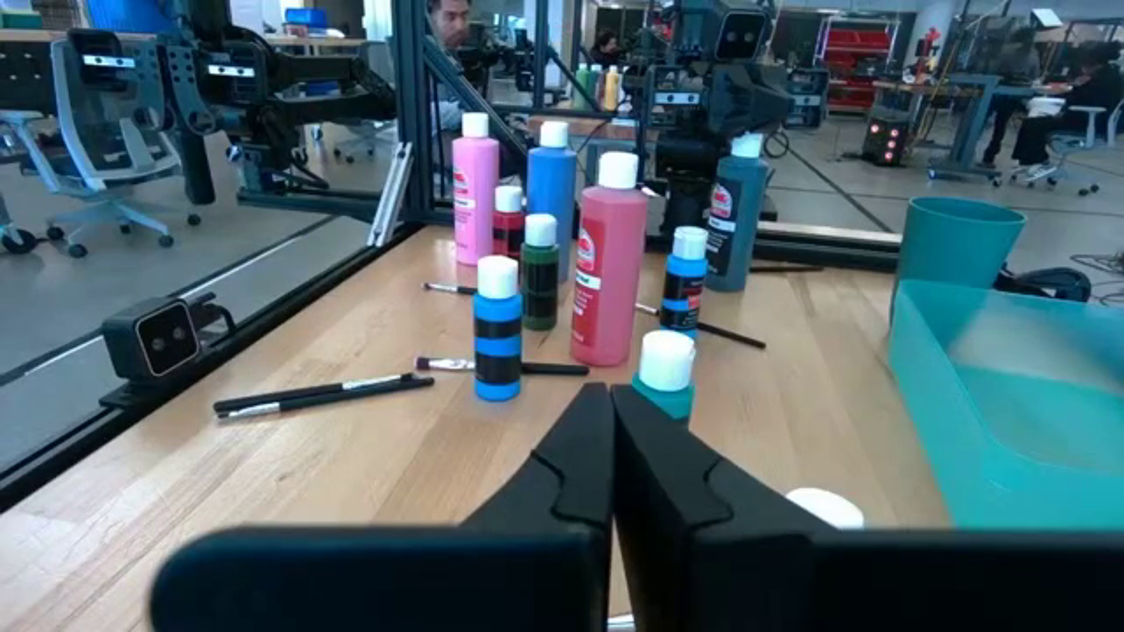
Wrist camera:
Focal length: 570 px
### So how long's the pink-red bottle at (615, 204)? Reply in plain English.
About 16.1 cm, I think.

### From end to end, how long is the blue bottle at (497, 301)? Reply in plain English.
Approximately 10.3 cm.

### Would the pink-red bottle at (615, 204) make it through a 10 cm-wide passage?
Yes.

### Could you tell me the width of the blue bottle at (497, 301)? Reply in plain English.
Best guess: 3.1 cm.

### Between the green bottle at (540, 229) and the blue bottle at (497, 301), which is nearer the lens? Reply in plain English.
The blue bottle is closer to the camera.

